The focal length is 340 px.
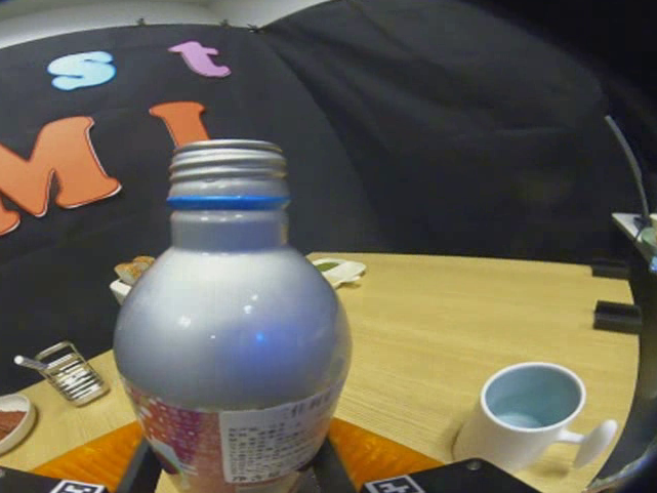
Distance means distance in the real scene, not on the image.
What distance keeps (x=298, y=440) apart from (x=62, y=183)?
60.3cm

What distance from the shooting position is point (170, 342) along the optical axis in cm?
6.5

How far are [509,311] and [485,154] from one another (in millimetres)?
399

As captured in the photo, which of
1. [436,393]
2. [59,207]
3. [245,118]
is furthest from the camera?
[245,118]

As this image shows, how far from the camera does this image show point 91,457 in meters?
0.068

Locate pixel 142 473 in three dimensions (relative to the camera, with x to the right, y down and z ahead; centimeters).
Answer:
(-5.5, 8.4, 7.2)

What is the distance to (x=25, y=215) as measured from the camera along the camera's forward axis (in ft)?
1.320

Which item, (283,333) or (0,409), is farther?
(0,409)

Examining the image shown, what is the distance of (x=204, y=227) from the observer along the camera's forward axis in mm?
76

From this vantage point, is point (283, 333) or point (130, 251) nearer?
point (283, 333)

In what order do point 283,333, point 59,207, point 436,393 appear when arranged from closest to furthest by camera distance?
point 283,333, point 436,393, point 59,207

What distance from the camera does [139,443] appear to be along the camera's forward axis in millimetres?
86

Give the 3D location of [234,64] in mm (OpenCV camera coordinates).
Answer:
(-167, -492, 649)

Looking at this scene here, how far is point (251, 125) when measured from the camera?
0.675 m

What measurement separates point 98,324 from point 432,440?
57.8cm

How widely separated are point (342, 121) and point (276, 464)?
76.4 cm

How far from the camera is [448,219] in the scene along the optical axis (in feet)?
2.352

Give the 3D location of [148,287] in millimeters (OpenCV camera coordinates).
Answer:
(-45, 11, 74)

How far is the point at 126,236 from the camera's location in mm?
522

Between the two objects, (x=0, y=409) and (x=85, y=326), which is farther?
(x=85, y=326)

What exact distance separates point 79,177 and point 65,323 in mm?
310

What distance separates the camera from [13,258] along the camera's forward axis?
38.7cm

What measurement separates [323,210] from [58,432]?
707mm
